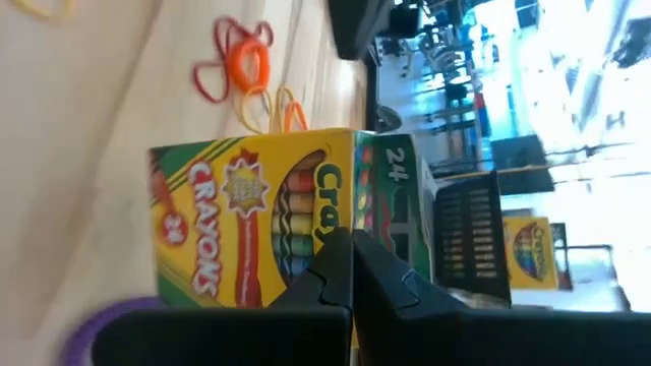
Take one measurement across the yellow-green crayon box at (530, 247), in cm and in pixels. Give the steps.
Physical span ≈ 7.2 cm
Edge pixels: (527, 217), (534, 287)
Apparent span = √((534 − 527)² + (287 − 217)²) = 70 px
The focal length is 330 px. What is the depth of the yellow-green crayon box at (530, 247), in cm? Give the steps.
Distance from the camera = focal length × physical span / apparent span = 330 × 7.2 / 70 = 33.9 cm
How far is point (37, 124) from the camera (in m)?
0.15
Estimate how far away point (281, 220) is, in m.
0.12
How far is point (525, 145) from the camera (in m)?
3.27
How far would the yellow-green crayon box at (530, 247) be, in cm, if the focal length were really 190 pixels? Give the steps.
Distance from the camera = focal length × physical span / apparent span = 190 × 7.2 / 70 = 19.5 cm
